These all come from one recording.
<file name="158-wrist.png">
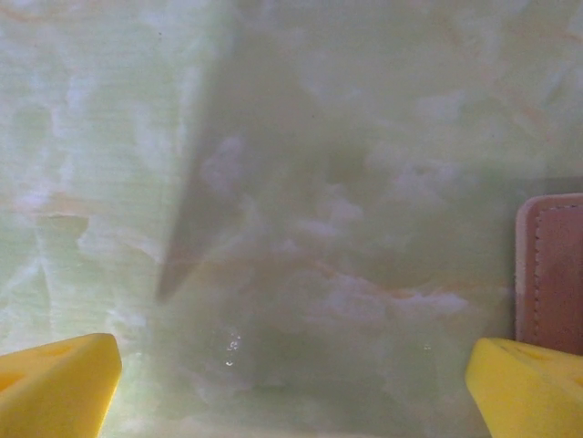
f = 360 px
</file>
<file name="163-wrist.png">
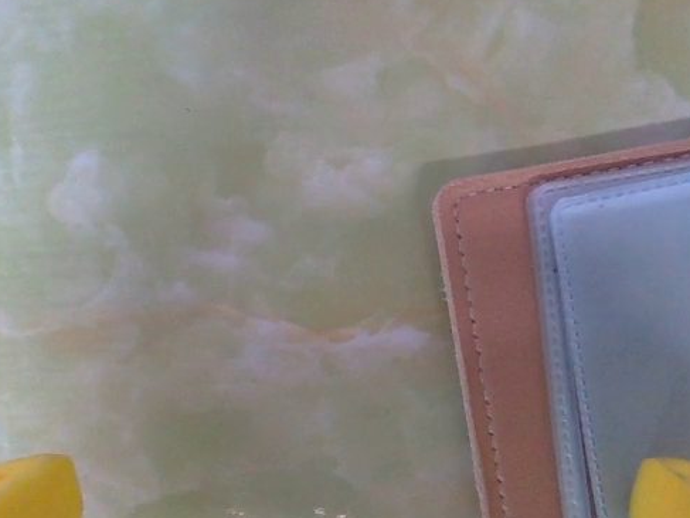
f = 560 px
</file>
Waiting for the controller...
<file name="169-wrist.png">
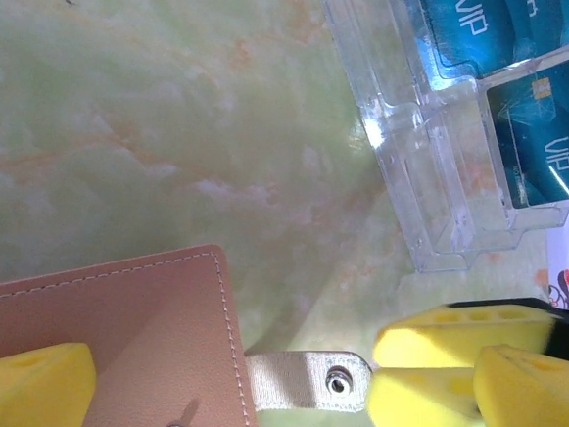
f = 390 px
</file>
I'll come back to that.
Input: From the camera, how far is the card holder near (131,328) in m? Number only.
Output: 0.101
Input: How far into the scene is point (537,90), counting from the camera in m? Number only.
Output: 0.226
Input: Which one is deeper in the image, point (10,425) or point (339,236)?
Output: point (339,236)
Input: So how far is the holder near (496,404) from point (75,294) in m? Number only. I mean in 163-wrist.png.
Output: 0.082
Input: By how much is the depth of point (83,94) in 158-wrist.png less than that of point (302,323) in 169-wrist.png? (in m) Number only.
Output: 0.079
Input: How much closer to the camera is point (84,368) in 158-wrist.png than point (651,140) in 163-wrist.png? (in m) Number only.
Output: 0.021
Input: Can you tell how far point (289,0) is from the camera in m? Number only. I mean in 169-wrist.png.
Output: 0.183
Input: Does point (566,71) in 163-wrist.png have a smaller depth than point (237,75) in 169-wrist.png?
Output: Yes
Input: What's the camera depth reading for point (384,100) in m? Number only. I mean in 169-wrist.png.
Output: 0.237
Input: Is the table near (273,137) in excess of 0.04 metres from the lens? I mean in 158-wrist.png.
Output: Yes
